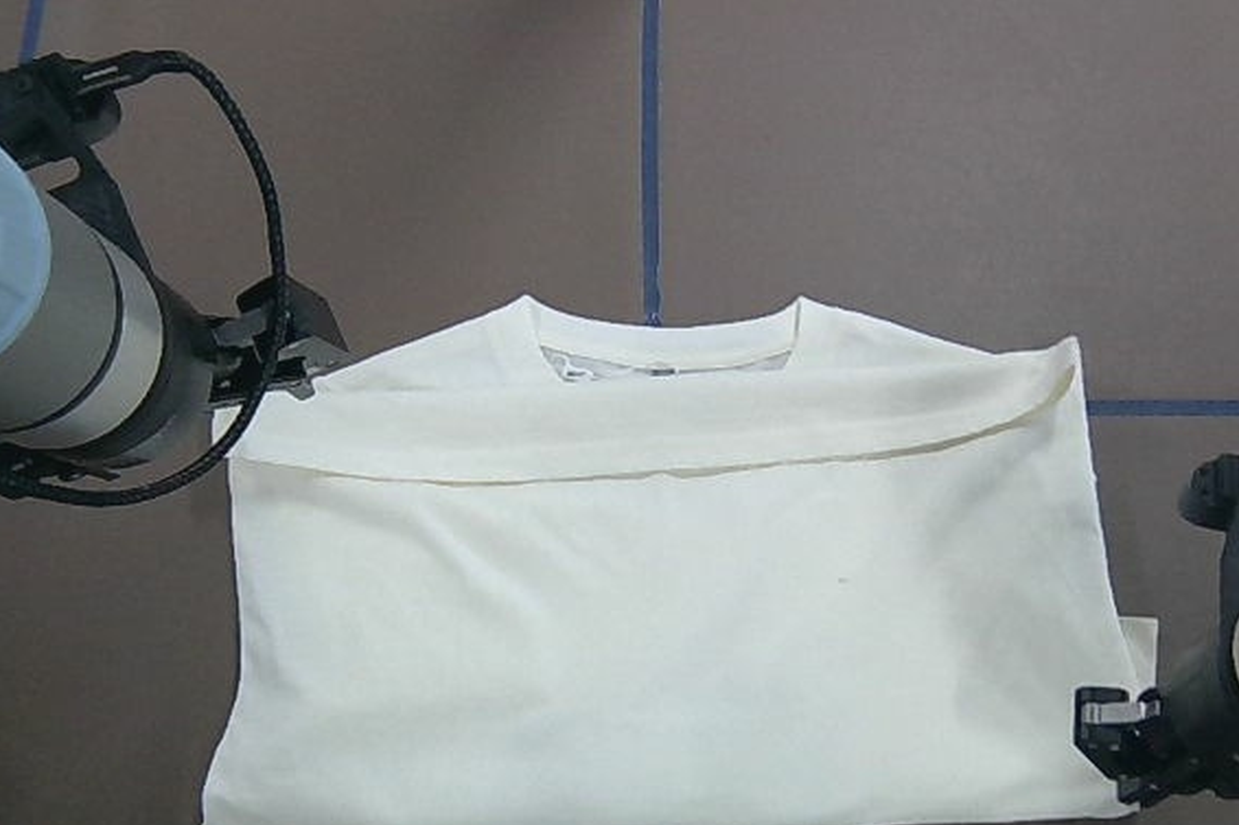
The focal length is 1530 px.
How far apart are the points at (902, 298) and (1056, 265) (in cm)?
9.8
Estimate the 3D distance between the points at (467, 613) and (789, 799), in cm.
20.1
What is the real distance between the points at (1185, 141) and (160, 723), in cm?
71.5
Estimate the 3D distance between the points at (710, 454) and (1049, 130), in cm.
32.0
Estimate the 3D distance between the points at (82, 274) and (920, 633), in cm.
50.2
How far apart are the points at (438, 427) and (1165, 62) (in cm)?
52.6
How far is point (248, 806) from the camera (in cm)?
78.4
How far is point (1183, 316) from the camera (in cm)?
92.9
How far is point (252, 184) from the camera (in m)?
0.950
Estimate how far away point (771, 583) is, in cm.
85.1
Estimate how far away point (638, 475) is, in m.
0.868
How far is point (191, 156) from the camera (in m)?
0.956
